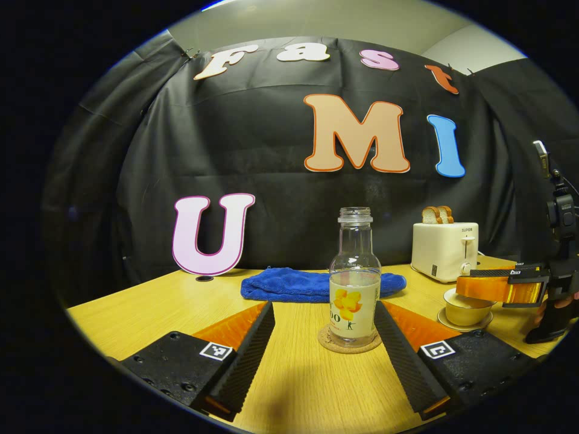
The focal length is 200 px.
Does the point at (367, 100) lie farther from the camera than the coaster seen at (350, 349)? yes
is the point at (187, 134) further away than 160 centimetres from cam no
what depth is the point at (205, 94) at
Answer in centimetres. About 65.3 centimetres from the camera.
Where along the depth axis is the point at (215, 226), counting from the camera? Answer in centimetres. About 64.7 centimetres.
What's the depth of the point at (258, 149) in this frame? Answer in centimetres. Looks like 62.9 centimetres.
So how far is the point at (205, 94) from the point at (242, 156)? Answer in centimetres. I'd say 45.6 centimetres.
